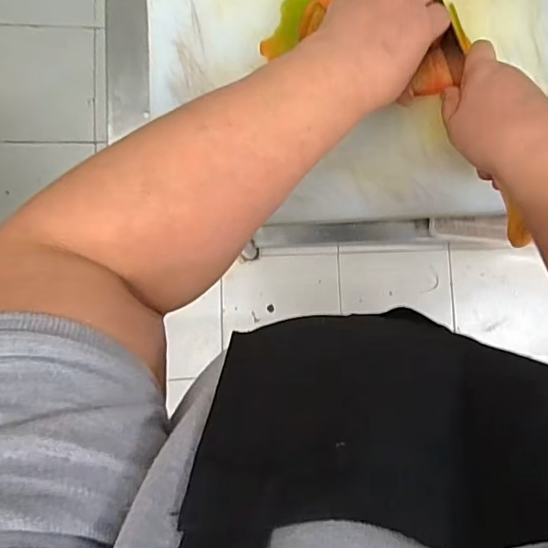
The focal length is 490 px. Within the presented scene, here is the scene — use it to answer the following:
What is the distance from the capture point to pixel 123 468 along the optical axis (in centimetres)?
16.5

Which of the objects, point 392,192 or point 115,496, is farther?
point 392,192

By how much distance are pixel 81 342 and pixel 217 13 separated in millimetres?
337

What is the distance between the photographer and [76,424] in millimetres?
165

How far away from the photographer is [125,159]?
0.266 metres

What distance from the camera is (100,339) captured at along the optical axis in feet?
0.707

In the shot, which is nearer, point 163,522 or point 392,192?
point 163,522

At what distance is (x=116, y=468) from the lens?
6.42 inches

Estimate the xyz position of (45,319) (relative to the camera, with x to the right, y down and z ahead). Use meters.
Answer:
(-0.086, 0.017, 0.210)

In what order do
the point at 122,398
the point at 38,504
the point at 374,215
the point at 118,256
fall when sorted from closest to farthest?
the point at 38,504 → the point at 122,398 → the point at 118,256 → the point at 374,215

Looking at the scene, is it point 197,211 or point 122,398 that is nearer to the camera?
point 122,398

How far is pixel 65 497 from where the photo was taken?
0.477 ft

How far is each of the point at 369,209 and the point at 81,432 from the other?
0.300 m

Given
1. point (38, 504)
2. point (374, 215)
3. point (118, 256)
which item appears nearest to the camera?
point (38, 504)

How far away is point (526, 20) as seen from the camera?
412 mm

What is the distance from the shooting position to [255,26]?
427 millimetres

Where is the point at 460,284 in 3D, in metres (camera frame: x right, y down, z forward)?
(0.512, 0.028, 1.270)

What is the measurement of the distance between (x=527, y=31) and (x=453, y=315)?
0.971 meters

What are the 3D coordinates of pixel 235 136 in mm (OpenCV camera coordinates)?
(-18, -75, 272)

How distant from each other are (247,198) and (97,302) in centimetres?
9.7

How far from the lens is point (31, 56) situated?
1460 millimetres

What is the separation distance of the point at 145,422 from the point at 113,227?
0.104 m
